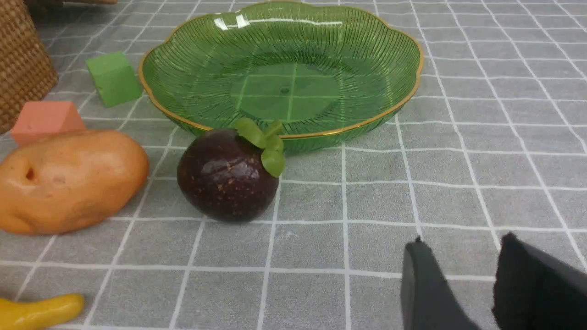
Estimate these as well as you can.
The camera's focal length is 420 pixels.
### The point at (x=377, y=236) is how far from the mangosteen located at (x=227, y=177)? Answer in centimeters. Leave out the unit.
10.7

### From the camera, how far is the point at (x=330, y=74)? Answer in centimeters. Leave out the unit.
42.8

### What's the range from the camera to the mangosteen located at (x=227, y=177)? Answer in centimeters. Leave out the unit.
24.9

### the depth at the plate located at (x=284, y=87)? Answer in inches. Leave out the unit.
16.3

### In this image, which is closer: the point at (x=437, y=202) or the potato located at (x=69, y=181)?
potato located at (x=69, y=181)

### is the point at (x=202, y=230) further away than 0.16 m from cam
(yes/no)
Yes

